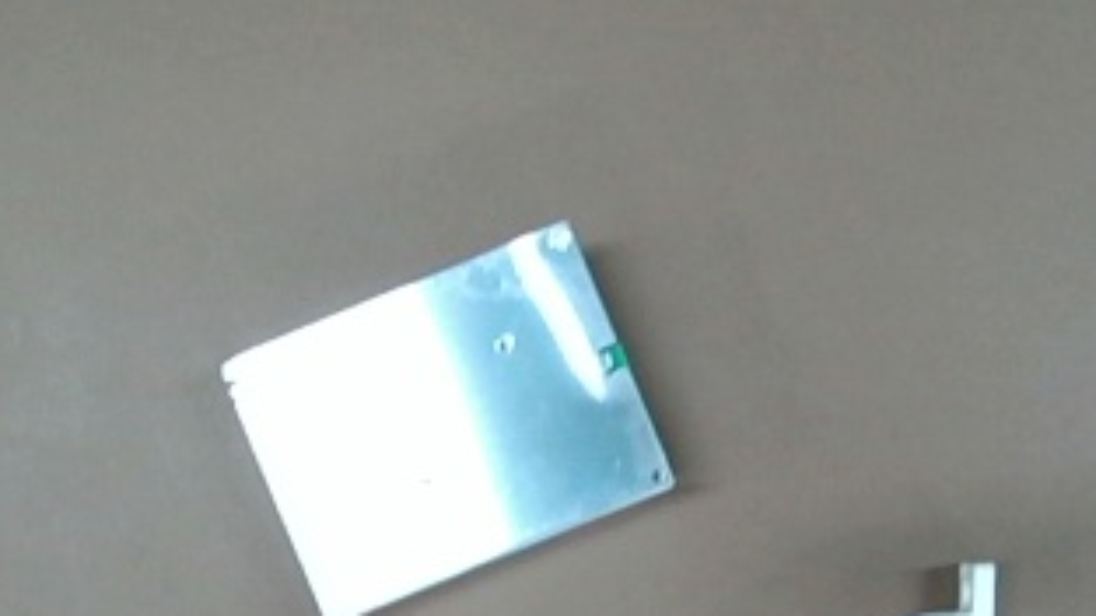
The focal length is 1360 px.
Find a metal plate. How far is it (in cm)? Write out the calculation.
Pixel: (456, 421)
Endpoints: (275, 493), (625, 351)
Apparent size = √((625 - 275)² + (493 - 351)²) = 378 px
Real size ≈ 13.0 cm
Depth = focal length × real size / apparent size = 1360 × 13.0 / 378 = 46.8 cm
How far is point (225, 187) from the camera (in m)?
0.505
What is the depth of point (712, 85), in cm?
50.1
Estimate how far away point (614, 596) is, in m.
0.506
